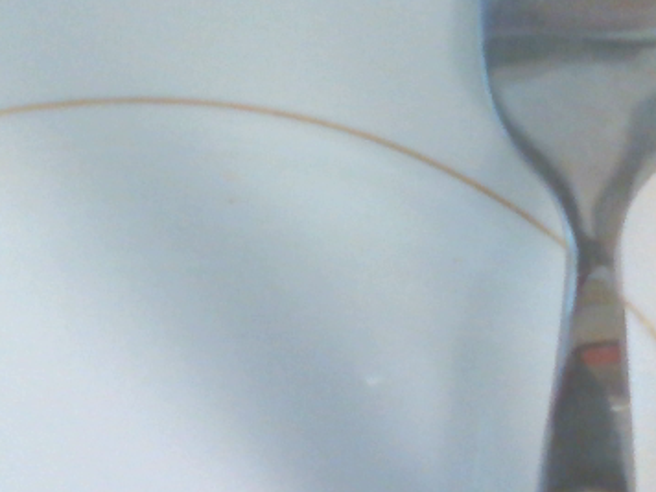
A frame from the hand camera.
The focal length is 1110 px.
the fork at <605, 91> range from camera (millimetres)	136
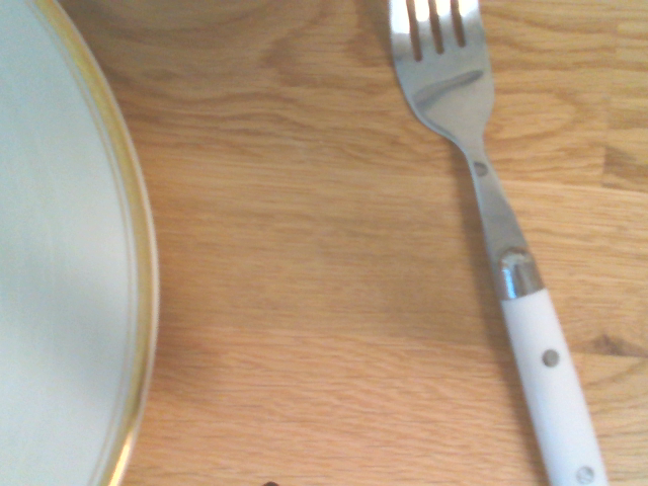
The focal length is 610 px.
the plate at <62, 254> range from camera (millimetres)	151
